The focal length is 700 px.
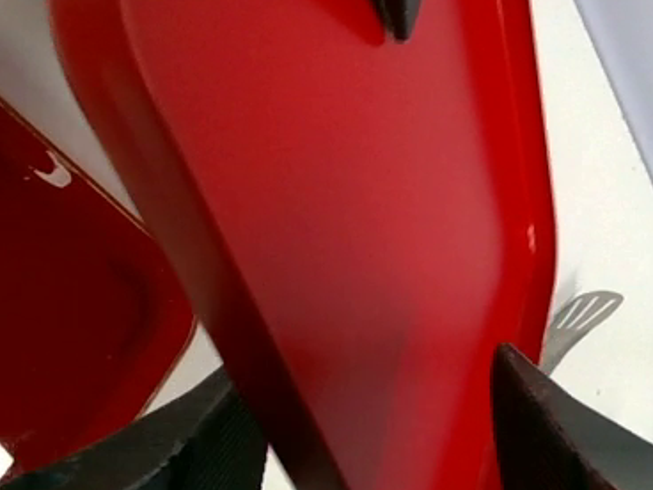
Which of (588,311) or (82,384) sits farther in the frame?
(588,311)

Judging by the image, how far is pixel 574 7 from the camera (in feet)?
1.74

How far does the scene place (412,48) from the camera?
17.2 centimetres

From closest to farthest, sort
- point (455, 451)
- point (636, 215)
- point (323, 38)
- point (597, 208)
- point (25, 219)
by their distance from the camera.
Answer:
point (323, 38), point (455, 451), point (25, 219), point (597, 208), point (636, 215)

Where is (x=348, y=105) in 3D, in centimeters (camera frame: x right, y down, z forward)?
(0.5, -2.7, 13.8)

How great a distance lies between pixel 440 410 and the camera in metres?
0.18

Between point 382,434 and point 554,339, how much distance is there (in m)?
0.37

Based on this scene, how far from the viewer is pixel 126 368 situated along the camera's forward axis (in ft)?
0.95

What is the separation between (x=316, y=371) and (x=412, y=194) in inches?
2.51

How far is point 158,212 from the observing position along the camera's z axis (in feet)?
0.27

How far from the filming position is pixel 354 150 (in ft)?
0.46

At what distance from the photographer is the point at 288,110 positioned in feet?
0.38

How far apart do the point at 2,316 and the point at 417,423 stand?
171mm

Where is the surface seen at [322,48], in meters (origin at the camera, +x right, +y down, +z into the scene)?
(-0.001, -0.036, 0.128)

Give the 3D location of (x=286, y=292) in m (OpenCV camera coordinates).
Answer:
(-0.006, 0.008, 0.113)

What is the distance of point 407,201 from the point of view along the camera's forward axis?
16.5 centimetres

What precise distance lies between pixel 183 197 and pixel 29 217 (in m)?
0.21

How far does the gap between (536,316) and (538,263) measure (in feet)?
0.08

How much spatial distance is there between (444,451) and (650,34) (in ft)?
1.62

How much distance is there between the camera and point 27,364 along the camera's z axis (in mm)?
269

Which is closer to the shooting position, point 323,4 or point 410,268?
point 323,4

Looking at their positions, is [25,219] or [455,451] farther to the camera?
[25,219]

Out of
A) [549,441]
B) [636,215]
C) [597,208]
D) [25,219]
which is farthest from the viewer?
[636,215]
